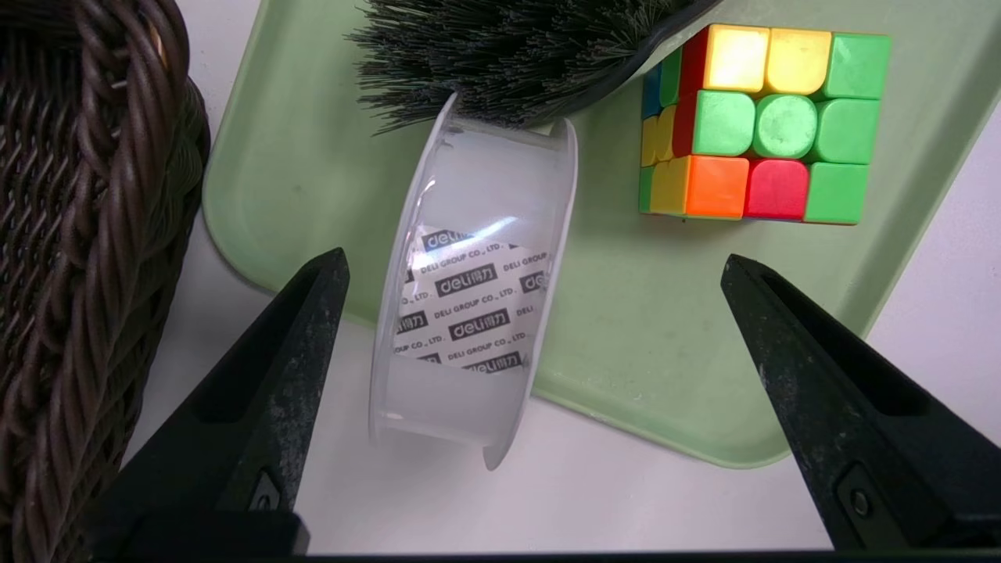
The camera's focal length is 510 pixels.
* **the white spool span across (inches):** 1.4
* **length of the white spool (inches):** 3.2
* **the brush bristles vs the white spool closest:** white spool
